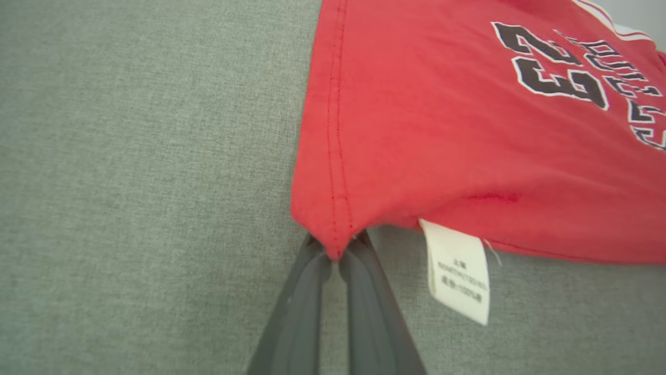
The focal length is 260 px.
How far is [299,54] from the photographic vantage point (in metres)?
0.153

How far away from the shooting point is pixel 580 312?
122 millimetres

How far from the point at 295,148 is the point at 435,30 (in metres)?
0.141

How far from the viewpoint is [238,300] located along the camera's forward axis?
0.333ft

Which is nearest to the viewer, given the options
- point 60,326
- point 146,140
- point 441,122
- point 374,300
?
point 374,300

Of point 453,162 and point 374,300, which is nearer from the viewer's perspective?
point 374,300

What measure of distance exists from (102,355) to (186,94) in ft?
0.385

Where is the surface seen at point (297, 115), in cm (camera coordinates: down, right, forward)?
(-3.4, -1.8, 13.4)

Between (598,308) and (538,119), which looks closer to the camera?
(598,308)

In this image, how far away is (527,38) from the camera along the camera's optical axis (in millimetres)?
203

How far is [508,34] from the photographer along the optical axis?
20.0 centimetres

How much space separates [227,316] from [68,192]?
0.086 metres

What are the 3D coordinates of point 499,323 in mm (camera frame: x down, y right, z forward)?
(66, 78, 115)

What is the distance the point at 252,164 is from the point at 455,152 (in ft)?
0.330

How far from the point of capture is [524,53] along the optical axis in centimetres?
18.9

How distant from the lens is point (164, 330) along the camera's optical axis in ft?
0.309

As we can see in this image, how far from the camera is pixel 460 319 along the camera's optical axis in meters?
0.113
